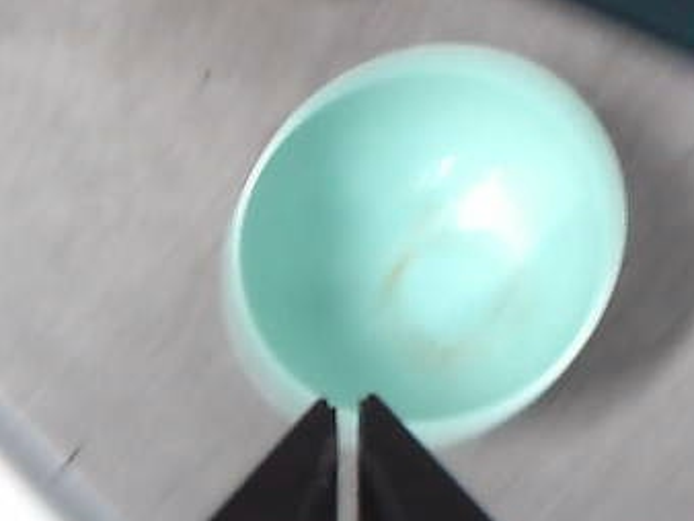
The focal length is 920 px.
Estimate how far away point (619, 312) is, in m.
0.303
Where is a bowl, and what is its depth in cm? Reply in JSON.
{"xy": [428, 241], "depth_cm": 33.0}
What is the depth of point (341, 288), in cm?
32.5
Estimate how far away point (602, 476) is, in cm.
28.7
